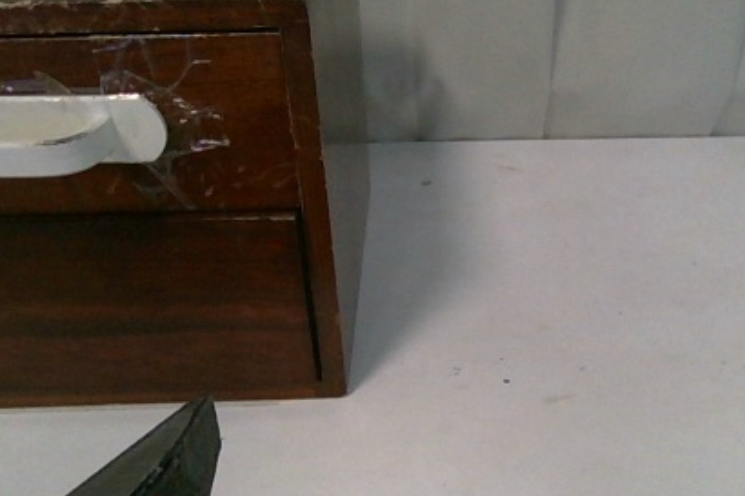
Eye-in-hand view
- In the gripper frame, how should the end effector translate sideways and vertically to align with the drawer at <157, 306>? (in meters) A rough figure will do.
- left: 0.15 meters, down: 0.13 meters
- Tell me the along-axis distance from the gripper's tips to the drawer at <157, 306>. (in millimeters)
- 216 millimeters
